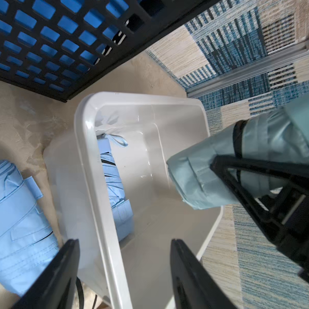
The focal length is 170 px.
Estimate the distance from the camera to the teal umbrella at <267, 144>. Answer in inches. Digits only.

7.0

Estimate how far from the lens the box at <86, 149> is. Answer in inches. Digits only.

4.9

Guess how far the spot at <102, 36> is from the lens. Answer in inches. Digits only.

6.0

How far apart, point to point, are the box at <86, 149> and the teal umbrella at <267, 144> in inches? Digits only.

6.4

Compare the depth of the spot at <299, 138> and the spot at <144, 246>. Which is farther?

spot at <144, 246>

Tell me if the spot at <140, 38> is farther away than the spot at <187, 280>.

Yes

